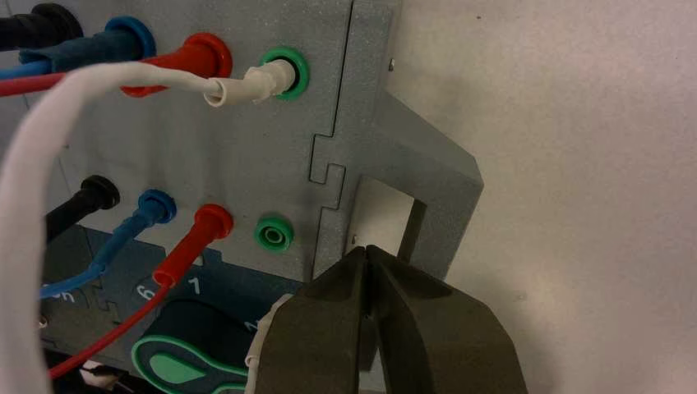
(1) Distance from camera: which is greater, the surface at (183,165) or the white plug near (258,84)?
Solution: surface at (183,165)
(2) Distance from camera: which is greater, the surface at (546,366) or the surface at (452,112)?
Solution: surface at (546,366)
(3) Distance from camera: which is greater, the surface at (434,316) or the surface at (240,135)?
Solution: surface at (240,135)
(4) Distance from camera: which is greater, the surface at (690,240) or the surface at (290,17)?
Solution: surface at (690,240)
